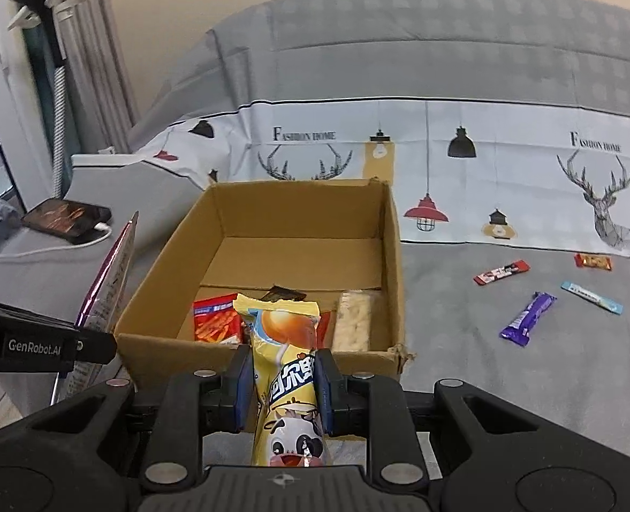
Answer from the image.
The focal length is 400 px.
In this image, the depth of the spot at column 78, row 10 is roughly 74.2 centimeters.
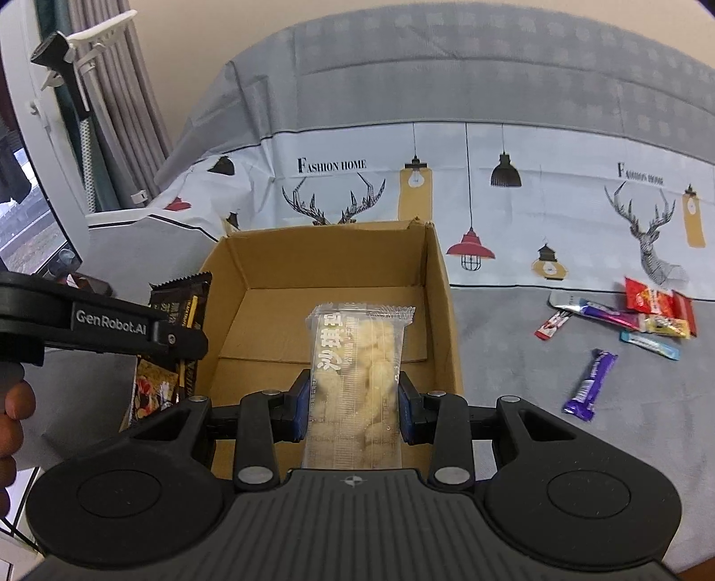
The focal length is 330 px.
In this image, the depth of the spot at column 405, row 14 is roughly 44.8 centimeters.
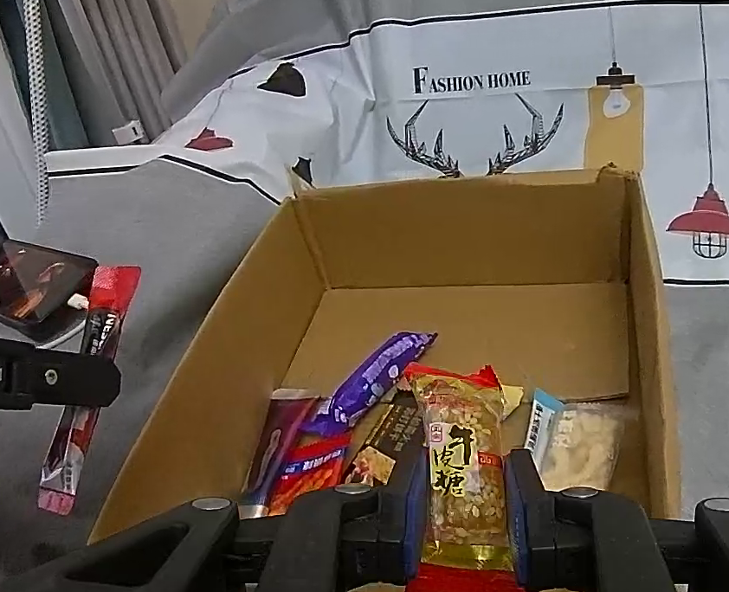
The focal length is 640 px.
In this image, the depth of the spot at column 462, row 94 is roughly 66.1 centimeters.
